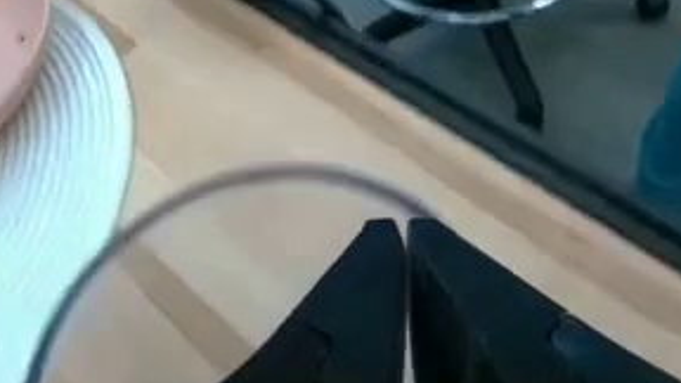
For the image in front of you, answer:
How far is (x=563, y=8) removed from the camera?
5.044ft

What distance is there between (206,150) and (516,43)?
112.0 cm

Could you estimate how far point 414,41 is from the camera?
154.4 cm

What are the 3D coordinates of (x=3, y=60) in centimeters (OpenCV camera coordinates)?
(-18.4, -7.1, 40.9)

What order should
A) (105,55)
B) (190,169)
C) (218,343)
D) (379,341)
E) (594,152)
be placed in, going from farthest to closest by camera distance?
(594,152) → (105,55) → (190,169) → (218,343) → (379,341)

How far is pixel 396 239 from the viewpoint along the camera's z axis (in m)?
0.098

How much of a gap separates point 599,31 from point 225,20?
124.5cm

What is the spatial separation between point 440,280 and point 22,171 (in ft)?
1.079

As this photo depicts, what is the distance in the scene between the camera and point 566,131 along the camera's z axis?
1.367 meters

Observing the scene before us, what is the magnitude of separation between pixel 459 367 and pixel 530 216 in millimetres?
242

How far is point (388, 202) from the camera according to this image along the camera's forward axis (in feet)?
1.073

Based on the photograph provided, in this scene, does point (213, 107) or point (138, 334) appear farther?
point (213, 107)

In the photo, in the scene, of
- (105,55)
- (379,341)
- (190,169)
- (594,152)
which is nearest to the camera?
(379,341)

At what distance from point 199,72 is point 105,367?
0.155m

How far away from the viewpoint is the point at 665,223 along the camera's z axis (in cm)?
29.5

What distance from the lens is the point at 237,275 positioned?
0.319m

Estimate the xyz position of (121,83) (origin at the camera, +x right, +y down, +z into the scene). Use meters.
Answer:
(-0.113, -0.056, 0.392)

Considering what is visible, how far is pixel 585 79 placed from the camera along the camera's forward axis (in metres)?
1.426

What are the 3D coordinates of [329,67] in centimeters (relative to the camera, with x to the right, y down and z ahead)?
(-0.5, -6.2, 37.5)

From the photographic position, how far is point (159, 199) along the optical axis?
1.135ft

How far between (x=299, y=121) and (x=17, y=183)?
138 mm

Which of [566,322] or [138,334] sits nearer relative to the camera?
[566,322]

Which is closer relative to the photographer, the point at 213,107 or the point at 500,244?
the point at 500,244
